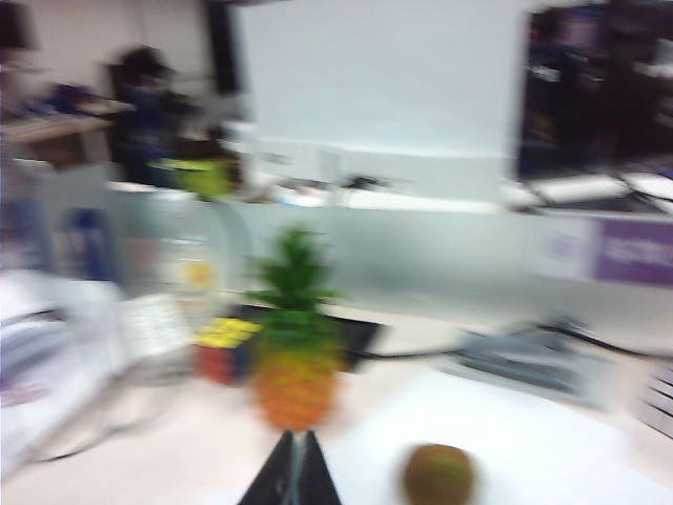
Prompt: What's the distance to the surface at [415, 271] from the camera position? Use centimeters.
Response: Roughly 67.8 centimeters

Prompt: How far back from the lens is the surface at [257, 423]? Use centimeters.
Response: Roughly 52.7 centimeters

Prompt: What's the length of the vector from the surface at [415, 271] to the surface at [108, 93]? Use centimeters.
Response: Roughly 332.5 centimeters

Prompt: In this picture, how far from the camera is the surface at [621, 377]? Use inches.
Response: Roughly 21.0 inches

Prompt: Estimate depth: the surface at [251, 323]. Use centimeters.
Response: Roughly 61.6 centimeters

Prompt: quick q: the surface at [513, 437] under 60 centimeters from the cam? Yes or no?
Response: Yes

